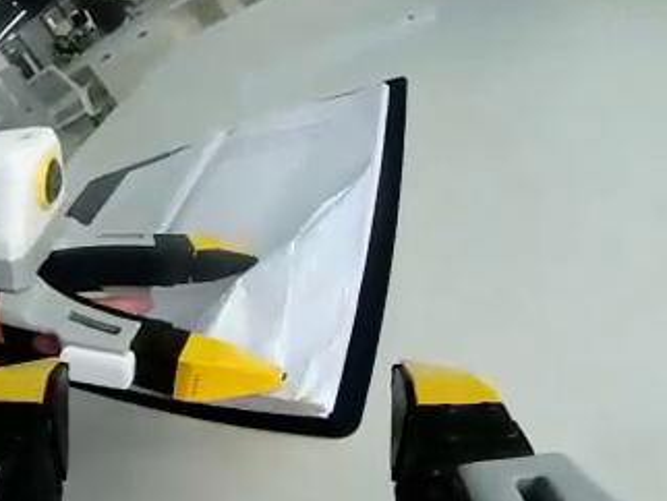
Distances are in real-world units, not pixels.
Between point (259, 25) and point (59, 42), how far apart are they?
14.720 ft

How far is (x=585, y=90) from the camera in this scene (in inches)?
10.55

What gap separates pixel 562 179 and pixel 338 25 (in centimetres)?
46.2

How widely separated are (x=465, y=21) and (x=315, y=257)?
0.333m

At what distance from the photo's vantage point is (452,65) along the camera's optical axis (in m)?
0.367

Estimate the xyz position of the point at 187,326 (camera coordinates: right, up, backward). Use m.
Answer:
(-0.090, -0.050, -0.265)

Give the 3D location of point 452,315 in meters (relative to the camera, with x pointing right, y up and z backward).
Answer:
(0.060, -0.033, -0.212)

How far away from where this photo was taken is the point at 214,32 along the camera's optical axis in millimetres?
976

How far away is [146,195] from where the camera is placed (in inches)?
17.63

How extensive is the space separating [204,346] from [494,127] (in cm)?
23.8

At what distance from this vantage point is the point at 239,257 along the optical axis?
275 mm

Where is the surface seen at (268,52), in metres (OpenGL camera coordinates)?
(-0.093, 0.308, -0.631)

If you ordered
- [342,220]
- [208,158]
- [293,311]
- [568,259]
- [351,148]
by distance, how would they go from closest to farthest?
[568,259] → [293,311] → [342,220] → [351,148] → [208,158]

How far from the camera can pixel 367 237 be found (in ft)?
0.872

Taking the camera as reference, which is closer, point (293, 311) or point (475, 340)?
point (475, 340)

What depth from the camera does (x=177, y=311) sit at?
0.279m

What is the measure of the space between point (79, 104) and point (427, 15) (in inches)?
123.58

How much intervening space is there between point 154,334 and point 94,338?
2.7 cm

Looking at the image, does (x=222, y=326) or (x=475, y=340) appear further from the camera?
(x=222, y=326)

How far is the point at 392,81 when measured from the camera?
0.391 meters

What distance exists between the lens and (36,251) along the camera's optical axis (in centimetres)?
16.7

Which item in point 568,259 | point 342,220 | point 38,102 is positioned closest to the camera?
point 568,259
